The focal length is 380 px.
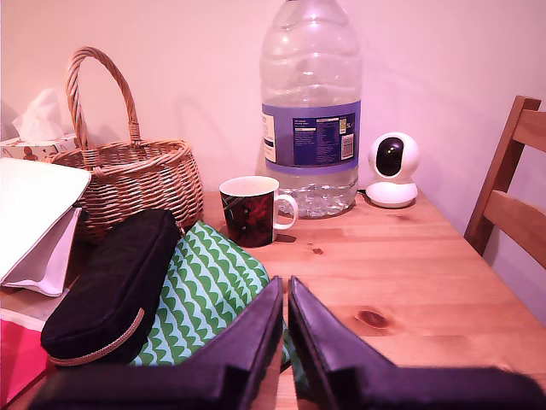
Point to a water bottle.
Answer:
(311, 111)

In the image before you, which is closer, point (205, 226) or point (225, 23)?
point (205, 226)

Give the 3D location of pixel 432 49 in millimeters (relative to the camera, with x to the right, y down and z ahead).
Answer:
(236, -243, 597)

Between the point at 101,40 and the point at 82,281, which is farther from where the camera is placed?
the point at 101,40

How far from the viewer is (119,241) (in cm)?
43.1

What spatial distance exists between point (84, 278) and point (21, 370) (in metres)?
0.089

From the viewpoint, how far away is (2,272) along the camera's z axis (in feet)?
1.273

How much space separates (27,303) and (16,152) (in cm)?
34.8

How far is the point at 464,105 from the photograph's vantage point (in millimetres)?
627

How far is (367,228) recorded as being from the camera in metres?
0.587

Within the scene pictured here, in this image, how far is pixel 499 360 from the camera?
1.070ft

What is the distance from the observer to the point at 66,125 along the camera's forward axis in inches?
27.08

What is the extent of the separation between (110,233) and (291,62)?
0.334 meters

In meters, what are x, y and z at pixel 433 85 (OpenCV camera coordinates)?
(0.247, -0.193, 0.618)

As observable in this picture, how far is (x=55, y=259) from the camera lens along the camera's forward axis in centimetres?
43.8

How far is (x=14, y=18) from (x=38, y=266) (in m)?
0.477

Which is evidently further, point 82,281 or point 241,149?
point 241,149

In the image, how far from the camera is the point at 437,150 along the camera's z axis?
662mm
